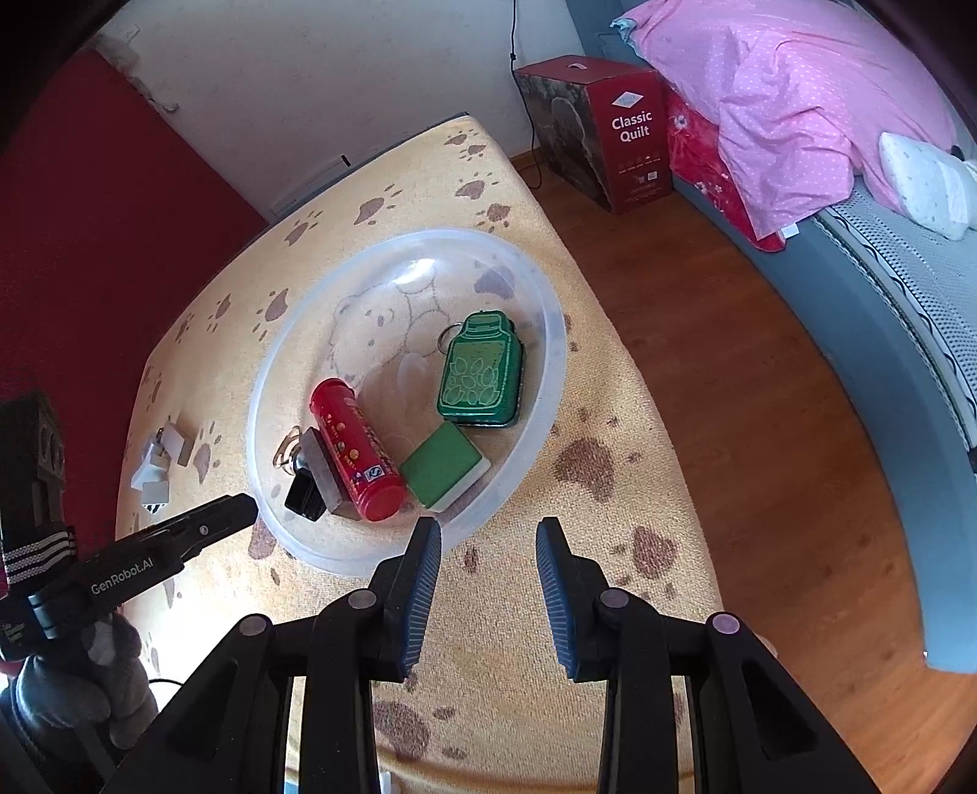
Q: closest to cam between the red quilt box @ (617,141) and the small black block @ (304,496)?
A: That's the small black block.
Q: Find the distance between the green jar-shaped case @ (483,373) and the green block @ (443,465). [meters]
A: Around 0.051 meters, point to point.
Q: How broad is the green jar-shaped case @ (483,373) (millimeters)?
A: It measures about 43 millimeters.
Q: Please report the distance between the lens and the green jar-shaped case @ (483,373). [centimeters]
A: About 19.4 centimeters.
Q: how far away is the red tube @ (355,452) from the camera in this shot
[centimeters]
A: 18.9 centimeters or so.
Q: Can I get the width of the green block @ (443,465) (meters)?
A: My estimate is 0.040 meters.
